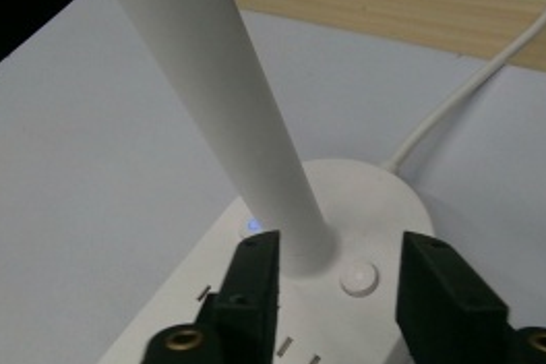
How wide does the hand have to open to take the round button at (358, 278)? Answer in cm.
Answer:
Somewhere near 1.4 cm.
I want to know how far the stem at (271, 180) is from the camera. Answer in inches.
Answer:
The stem at (271, 180) sits about 5.2 in away.
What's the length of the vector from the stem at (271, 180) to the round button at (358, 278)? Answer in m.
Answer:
About 0.057 m.
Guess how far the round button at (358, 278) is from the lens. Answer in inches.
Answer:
6.6 in.
